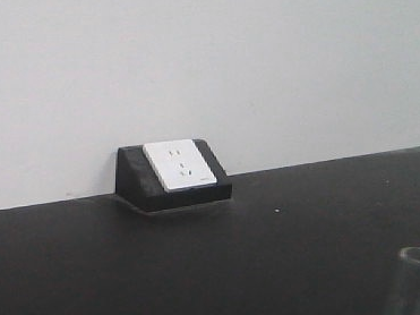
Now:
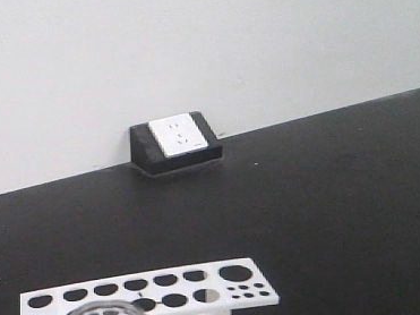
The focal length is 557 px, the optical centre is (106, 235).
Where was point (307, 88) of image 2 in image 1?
[322, 129]
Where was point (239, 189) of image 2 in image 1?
[266, 241]
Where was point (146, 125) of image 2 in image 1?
[140, 148]
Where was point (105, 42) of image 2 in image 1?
[101, 33]
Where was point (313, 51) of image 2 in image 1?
[333, 85]
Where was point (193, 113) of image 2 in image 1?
[196, 141]
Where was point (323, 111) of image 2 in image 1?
[334, 158]
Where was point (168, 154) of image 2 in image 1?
[167, 187]
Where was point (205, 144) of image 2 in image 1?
[213, 179]
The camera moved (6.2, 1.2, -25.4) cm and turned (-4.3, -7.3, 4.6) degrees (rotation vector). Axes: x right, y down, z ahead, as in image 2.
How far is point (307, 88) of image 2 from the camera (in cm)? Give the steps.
Match in image 1: (322, 129)
Lens distortion: small
Corrected for the turn = (322, 129) rotated by (4.3, 7.3, -4.6) degrees = (402, 56)
Shift in x = 402 − 307 = 95 px
Pixels from centre = 402 − 106 = 296 px
Depth = (focal length × move right − pixels from centre × move ahead) ÷ shift = (557 × 6.2 − 296 × (-25.4)) ÷ 95 = (3453.4 − (-7518.4)) ÷ 95 = 10971.8 ÷ 95 = 115.5 cm
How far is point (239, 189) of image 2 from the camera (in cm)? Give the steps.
Match in image 1: (266, 241)
Lens distortion: small
Corrected for the turn = (266, 241) rotated by (4.3, 7.3, -4.6) degrees = (345, 182)
Shift in x = 345 − 239 = 106 px
Pixels from centre = 345 − 106 = 239 px
Depth = (focal length × move right − pixels from centre × move ahead) ÷ shift = (557 × 6.2 − 239 × (-25.4)) ÷ 106 = (3453.4 − (-6070.6)) ÷ 106 = 9524 ÷ 106 = 89.8 cm
